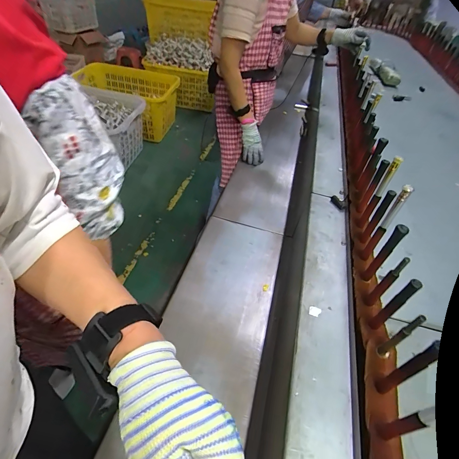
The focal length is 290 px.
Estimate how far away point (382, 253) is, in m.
0.52
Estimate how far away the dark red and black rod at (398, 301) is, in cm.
45.0
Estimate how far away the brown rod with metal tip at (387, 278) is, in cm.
49.1
